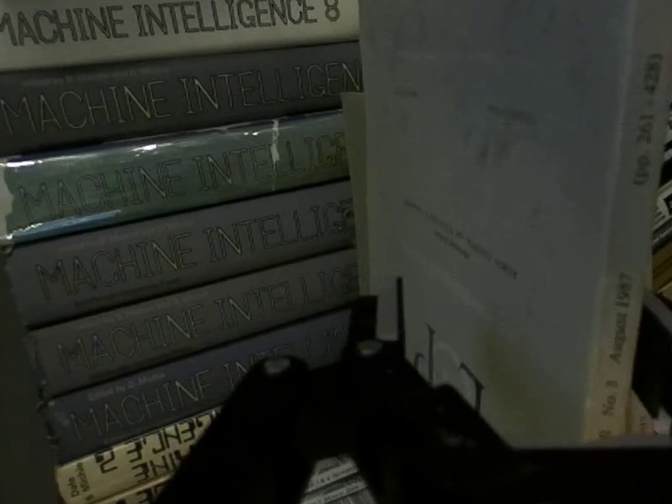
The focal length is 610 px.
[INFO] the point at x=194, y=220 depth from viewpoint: 34.7 cm
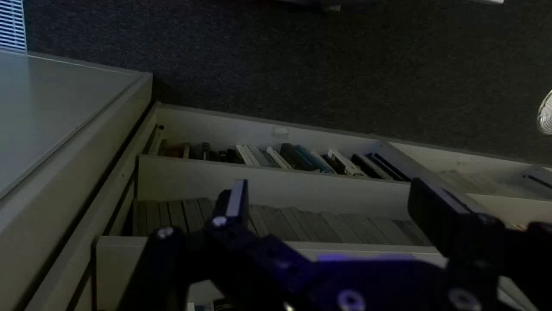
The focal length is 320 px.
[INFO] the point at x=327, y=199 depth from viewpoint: 111.6 cm
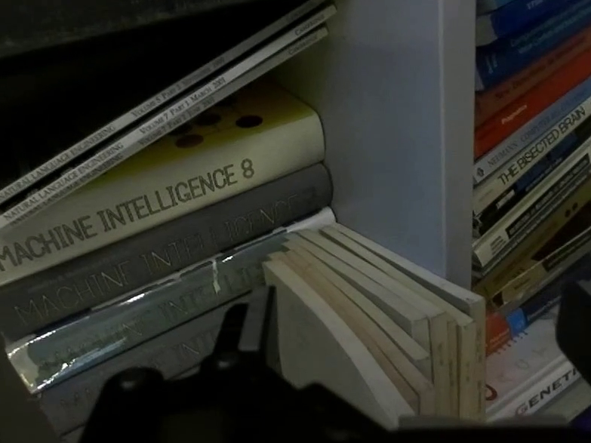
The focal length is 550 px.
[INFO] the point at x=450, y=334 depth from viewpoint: 30.5 cm
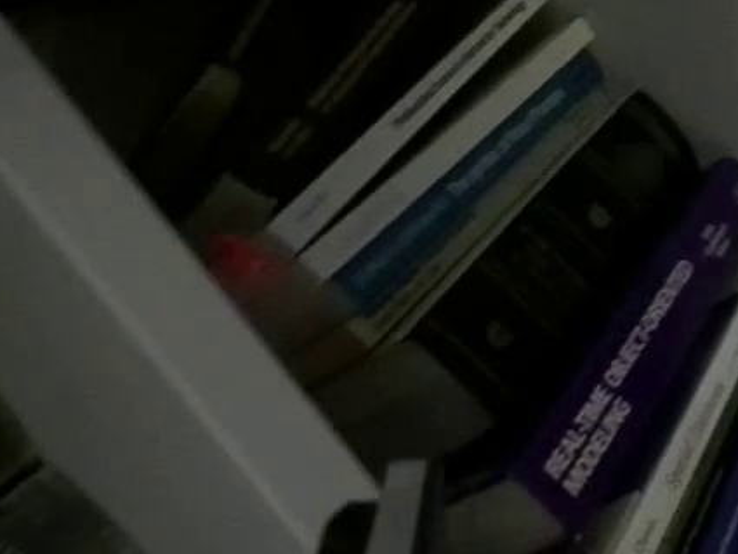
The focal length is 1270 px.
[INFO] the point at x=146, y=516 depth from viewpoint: 32.0 cm
